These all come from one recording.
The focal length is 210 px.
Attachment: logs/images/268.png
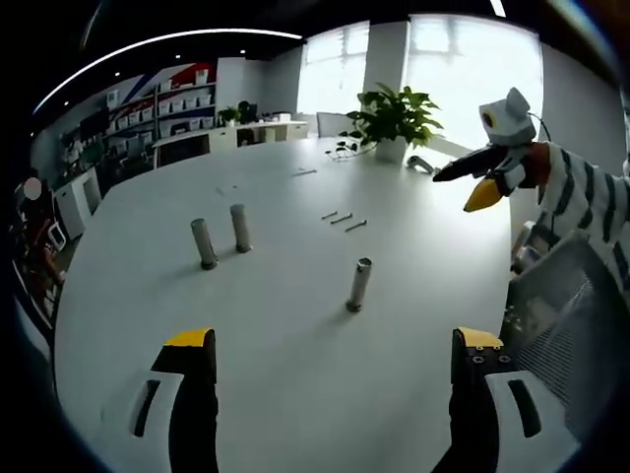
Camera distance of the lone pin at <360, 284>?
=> Around 0.192 metres.
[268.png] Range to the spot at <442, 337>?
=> Around 0.186 metres.
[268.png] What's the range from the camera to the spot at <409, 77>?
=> Around 1.922 metres.
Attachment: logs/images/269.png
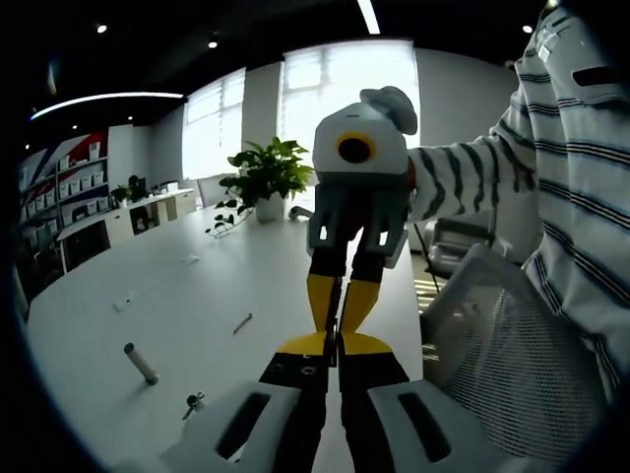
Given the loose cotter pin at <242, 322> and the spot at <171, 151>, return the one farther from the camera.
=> The spot at <171, 151>.
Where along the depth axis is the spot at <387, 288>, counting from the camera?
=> Around 0.416 metres.
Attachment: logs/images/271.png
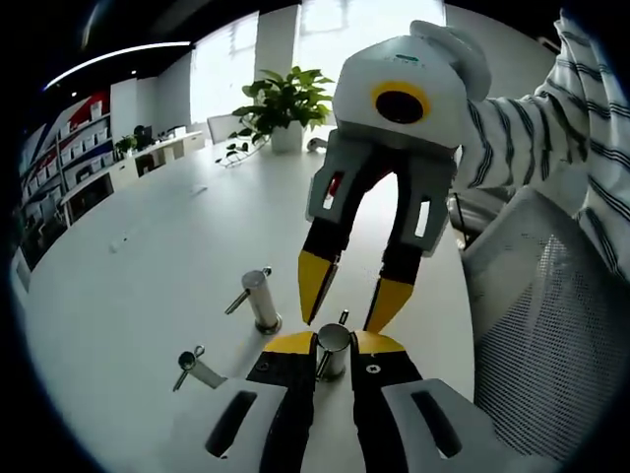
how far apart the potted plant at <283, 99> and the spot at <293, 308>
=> Around 0.739 metres.
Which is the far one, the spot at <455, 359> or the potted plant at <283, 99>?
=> The potted plant at <283, 99>.
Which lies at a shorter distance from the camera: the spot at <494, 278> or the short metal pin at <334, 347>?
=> The short metal pin at <334, 347>.
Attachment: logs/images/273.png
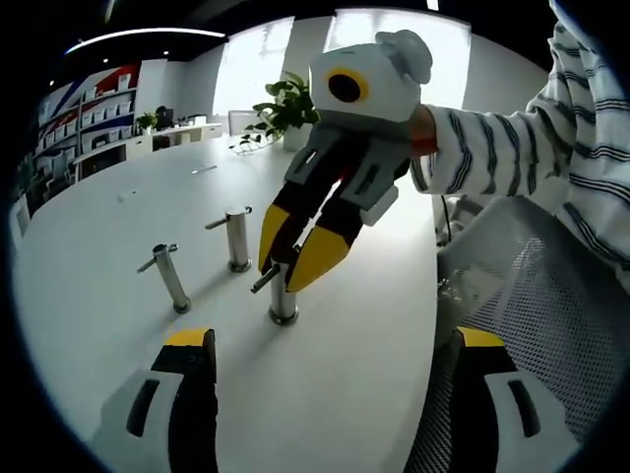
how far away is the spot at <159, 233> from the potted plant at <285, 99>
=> Around 0.728 metres.
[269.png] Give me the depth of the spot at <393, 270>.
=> Around 0.487 metres.
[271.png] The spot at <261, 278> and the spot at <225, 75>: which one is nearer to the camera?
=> The spot at <261, 278>.
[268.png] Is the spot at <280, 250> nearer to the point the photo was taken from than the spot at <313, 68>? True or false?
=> True.
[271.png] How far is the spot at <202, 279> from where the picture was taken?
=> Around 0.223 metres.
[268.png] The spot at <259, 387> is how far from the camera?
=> Around 0.135 metres.
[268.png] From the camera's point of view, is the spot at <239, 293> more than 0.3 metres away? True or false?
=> False.
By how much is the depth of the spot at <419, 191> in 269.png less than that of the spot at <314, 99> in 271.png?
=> 0.408 metres.
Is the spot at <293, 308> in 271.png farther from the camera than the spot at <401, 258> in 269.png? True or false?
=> False.
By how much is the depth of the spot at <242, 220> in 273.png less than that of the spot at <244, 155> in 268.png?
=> 0.599 metres.
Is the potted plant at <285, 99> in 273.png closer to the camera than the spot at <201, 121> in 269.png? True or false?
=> True.
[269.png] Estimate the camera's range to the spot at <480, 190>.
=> Around 0.242 metres.
